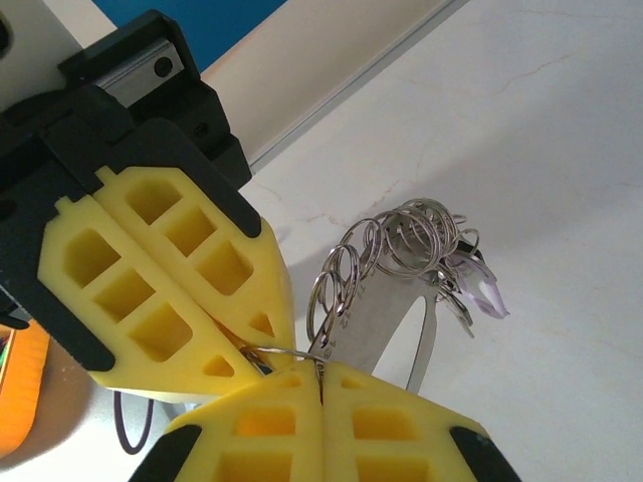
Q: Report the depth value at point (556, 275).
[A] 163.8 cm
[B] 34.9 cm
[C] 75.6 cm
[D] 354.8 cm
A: [B]
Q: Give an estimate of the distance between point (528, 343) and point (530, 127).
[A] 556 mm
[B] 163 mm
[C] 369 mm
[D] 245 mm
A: [D]
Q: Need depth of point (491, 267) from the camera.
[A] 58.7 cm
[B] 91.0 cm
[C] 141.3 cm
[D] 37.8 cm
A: [D]
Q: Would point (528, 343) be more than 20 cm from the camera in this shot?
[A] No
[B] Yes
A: [B]
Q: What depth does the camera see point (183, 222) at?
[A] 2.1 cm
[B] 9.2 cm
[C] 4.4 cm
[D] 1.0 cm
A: [B]
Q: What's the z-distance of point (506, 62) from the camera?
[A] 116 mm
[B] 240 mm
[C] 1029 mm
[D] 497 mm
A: [D]
